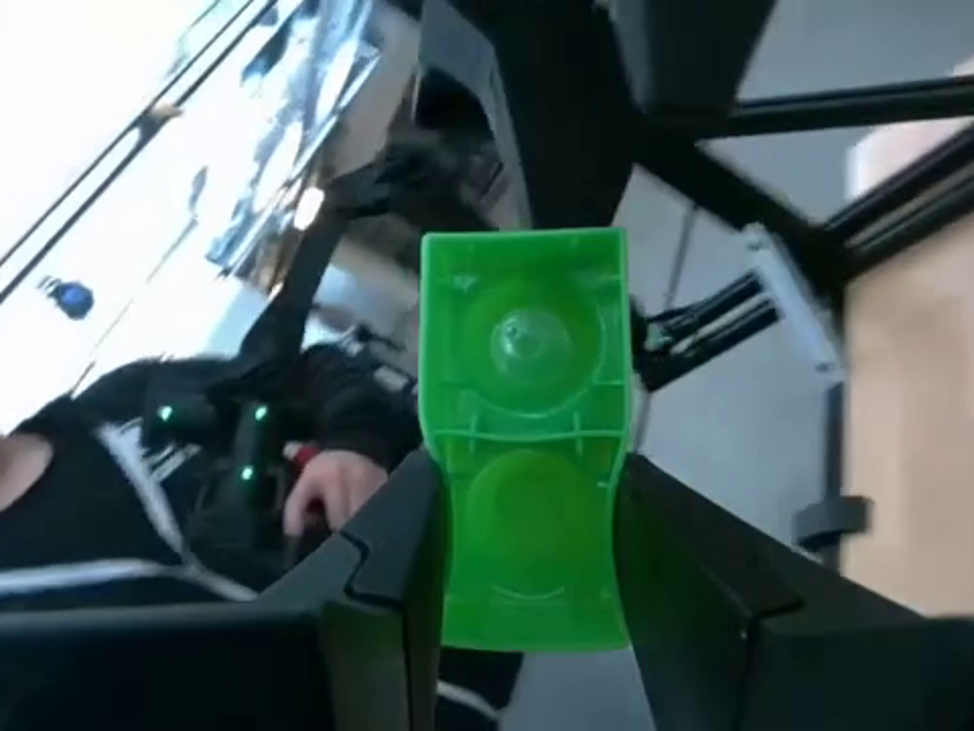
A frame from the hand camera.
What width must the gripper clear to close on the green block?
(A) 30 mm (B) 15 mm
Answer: A
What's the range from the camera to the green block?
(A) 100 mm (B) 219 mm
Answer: A
